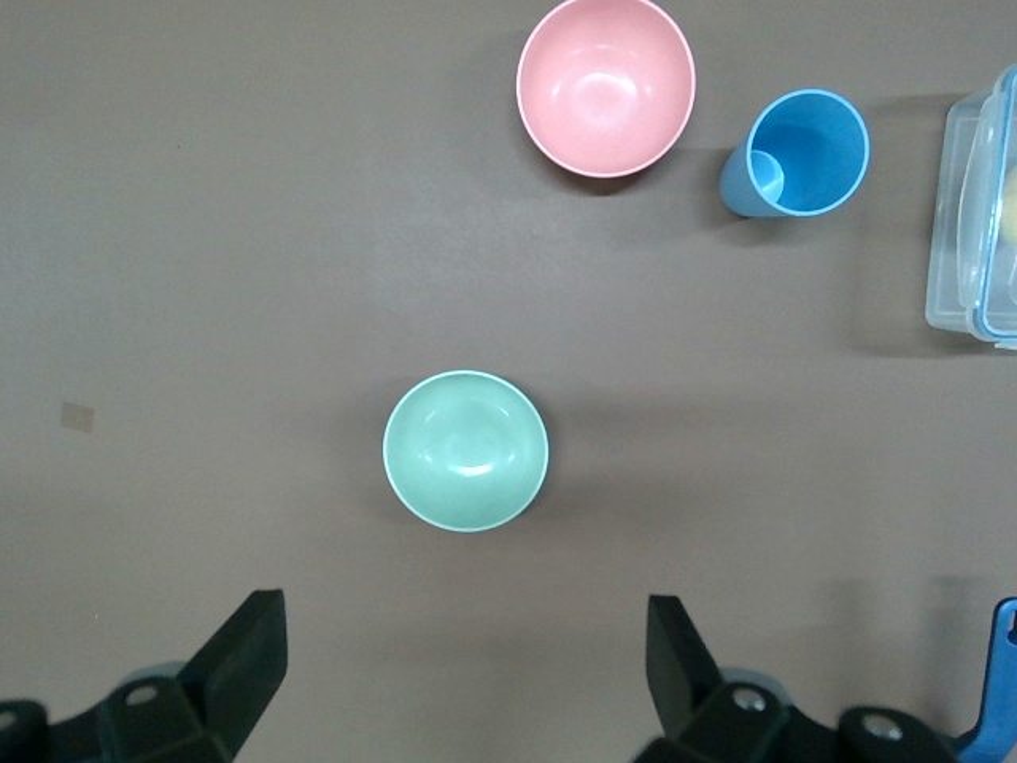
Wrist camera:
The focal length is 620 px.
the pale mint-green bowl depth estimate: 55.3 centimetres
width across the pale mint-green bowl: 14.0 centimetres
